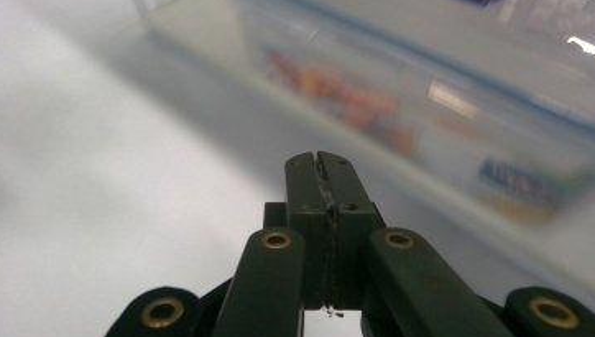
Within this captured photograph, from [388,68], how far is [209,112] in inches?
4.76

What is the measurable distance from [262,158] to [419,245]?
14.4 cm

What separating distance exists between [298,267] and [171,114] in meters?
0.192

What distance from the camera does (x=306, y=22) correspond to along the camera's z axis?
26.7 centimetres

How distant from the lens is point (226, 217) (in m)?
0.188

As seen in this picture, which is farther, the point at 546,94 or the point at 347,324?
the point at 546,94

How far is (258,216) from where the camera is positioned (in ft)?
0.616

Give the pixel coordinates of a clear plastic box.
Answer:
(464, 122)

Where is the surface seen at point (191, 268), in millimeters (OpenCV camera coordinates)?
(-52, 49, 174)

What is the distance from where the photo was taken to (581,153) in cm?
19.4

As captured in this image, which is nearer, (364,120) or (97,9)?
(364,120)

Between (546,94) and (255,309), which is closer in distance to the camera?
(255,309)

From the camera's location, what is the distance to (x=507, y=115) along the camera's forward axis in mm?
211

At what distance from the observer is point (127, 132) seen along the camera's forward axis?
0.223 metres

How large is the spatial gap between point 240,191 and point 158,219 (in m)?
0.046

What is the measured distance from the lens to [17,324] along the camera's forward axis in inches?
6.40

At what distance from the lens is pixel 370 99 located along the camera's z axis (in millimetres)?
222

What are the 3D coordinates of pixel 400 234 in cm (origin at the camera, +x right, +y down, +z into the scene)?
(2.1, 1.4, 7.6)
